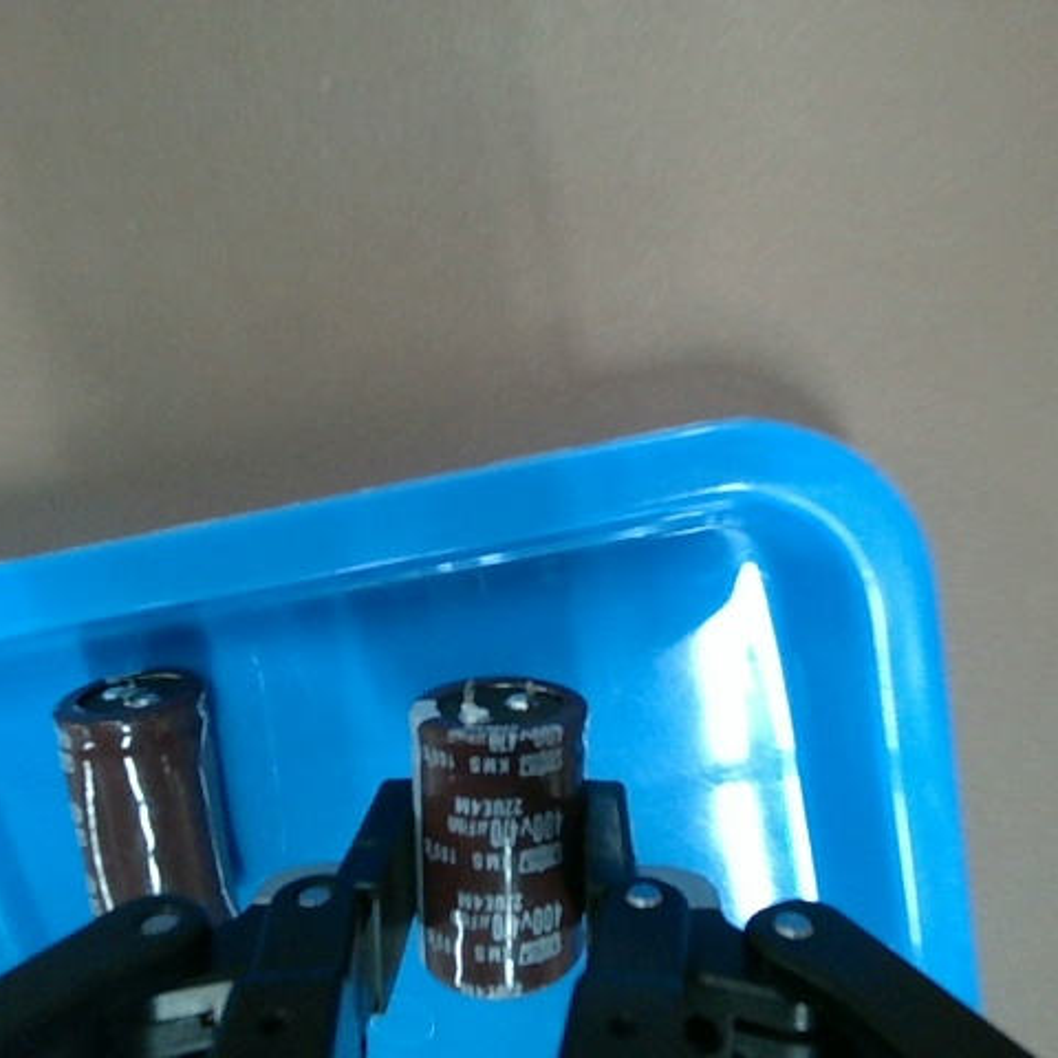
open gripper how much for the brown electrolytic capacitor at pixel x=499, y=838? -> 1.1 inches
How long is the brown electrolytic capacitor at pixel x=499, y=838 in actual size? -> 2.1 inches
